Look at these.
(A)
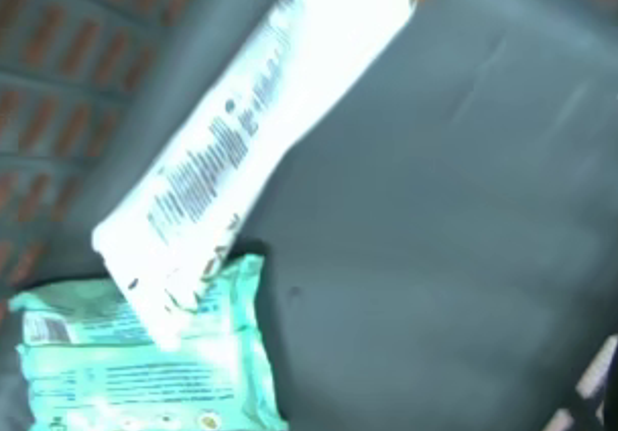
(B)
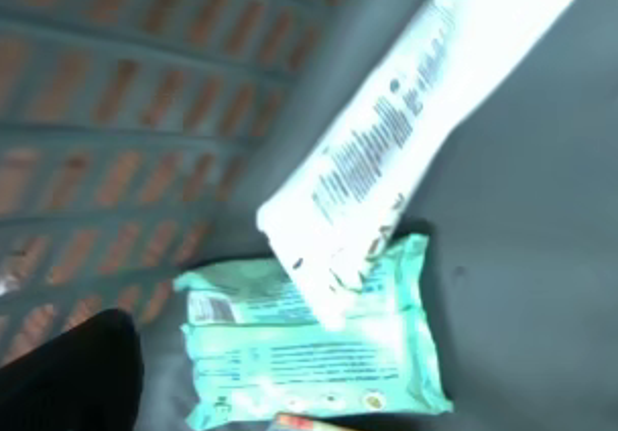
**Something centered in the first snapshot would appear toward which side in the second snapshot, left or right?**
Right

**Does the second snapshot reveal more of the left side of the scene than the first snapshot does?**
Yes

